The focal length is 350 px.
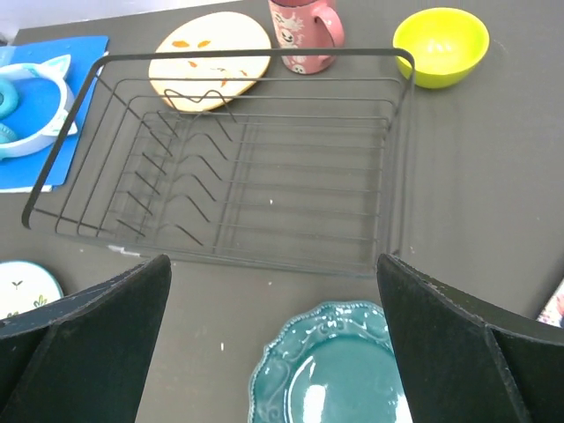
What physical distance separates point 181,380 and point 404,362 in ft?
1.119

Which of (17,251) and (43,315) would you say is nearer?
(43,315)

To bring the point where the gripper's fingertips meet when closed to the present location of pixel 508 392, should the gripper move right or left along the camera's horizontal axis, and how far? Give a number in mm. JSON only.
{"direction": "right", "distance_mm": 47}

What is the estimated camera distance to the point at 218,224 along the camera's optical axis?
45.3 centimetres

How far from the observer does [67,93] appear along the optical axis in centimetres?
56.8

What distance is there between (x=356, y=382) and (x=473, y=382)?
30.2cm

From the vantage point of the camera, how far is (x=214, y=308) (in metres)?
0.413

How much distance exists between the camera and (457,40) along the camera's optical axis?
17.85 inches

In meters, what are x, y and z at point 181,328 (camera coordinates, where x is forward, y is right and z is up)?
(0.411, -0.119, -0.136)

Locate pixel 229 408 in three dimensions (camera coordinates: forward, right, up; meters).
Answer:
(0.368, -0.056, -0.209)

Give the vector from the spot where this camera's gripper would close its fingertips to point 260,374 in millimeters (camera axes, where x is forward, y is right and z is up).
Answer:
(204, -18, -145)

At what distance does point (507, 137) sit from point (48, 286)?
619mm

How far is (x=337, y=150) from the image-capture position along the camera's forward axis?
462mm

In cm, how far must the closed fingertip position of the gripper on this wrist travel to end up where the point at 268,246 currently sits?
28.1

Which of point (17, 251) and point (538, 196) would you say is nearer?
point (538, 196)

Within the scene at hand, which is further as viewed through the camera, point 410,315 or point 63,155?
point 63,155

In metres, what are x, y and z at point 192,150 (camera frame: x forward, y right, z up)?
(0.509, -0.132, 0.095)

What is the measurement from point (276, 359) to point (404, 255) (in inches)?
7.21

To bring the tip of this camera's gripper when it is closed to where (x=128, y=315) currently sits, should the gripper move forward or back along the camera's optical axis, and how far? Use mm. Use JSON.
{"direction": "back", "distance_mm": 42}

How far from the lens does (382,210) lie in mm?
419

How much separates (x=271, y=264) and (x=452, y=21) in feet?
1.296

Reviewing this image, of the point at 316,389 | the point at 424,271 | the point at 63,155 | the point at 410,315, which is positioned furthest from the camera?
the point at 63,155

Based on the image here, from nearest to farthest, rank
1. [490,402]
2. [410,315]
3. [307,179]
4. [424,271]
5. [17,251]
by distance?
[490,402] < [410,315] < [424,271] < [307,179] < [17,251]

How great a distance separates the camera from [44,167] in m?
0.410

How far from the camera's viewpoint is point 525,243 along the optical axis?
1.219 feet

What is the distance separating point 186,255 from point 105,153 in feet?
0.767

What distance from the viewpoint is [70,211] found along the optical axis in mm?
511
